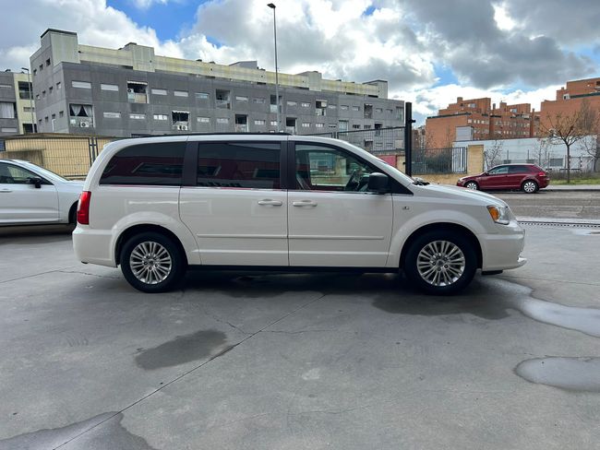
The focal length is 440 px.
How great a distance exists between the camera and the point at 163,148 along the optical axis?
5371 millimetres

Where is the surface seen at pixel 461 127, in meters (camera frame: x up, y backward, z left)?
(17.49, -78.88, -28.93)

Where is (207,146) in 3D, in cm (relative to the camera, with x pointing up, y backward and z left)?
(95, -531, 112)

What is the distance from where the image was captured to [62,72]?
55.2m

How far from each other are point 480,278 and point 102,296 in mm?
4925

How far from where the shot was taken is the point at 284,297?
5246 mm

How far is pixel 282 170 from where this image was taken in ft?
17.0

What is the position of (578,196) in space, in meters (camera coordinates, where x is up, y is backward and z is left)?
(1.25, -19.47, -12.34)

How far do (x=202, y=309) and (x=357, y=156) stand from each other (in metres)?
2.51

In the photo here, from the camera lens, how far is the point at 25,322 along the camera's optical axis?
4535mm

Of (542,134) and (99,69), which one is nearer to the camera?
(542,134)

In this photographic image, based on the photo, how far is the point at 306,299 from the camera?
5.15 metres

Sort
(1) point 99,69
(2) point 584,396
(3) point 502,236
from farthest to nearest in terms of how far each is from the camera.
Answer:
(1) point 99,69
(3) point 502,236
(2) point 584,396

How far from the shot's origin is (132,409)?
9.46 ft

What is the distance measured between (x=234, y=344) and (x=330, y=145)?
2.58 metres

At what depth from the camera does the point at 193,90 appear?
65.7m

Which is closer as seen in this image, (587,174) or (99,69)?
(587,174)

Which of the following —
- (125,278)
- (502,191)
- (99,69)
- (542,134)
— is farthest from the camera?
(99,69)

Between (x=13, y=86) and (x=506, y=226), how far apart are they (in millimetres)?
83796

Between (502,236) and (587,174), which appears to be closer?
(502,236)

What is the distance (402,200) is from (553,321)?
1930 mm

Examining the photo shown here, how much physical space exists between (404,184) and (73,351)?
3.75 m

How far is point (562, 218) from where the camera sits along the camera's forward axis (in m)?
12.4
